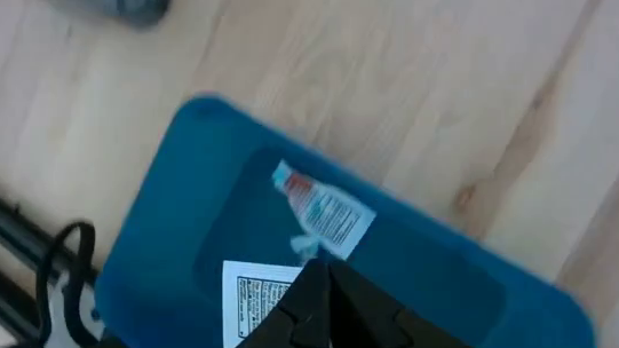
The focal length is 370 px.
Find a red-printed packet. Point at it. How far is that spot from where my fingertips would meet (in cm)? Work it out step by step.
Where the fingertips would meet: at (323, 272), depth ~ 11.0 cm
Red-printed packet: at (323, 212), depth ~ 20.6 cm
Ahead = object depth - fingertip depth = 20.6 - 11.0 = 9.6 cm
Right of the fingertips ~ 0.9 cm
Down from the fingertips ~ -1.6 cm
Distance = sqrt(ahead**2 + right**2 + down**2) = sqrt(9.6**2 + 0.9**2 + (-1.6)**2) = 9.8 cm
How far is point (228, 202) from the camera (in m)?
0.226
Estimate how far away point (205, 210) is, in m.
0.223
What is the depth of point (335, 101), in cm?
21.1
